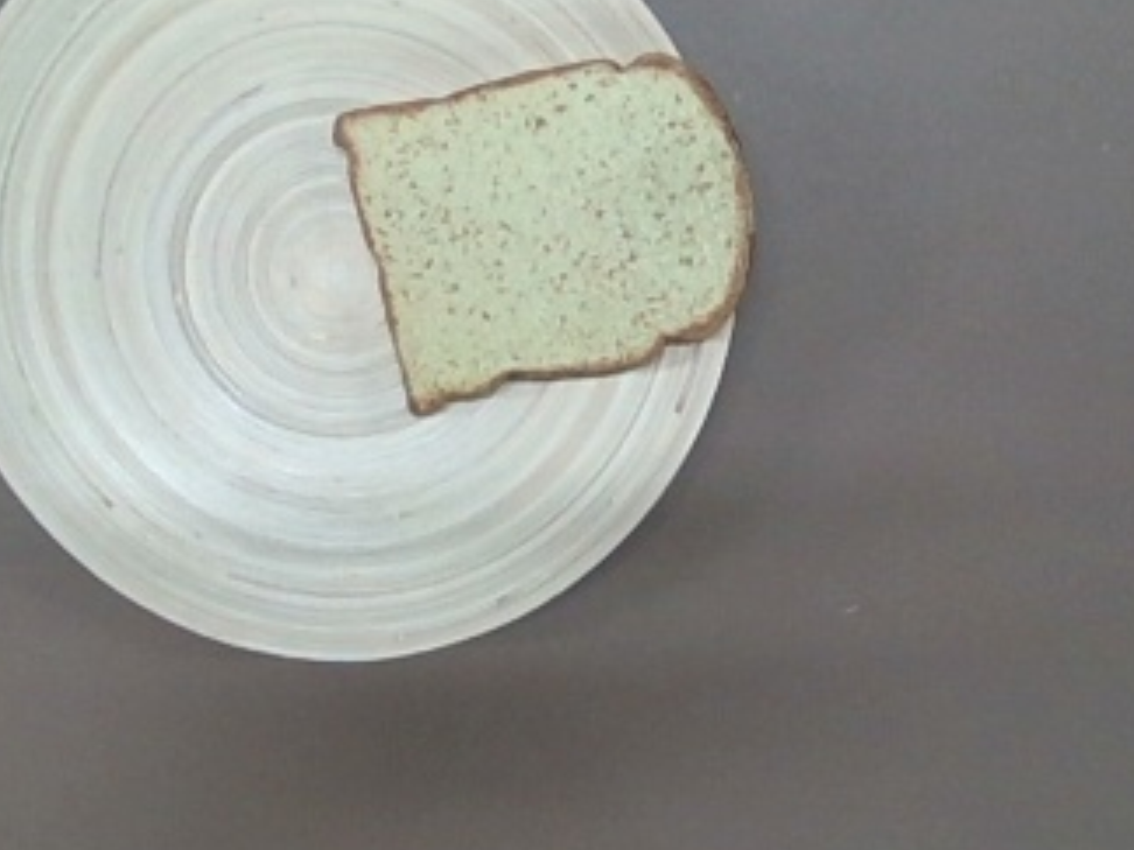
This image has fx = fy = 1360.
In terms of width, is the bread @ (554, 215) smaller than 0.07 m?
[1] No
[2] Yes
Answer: 1
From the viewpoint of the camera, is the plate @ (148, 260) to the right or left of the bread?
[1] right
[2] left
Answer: 2
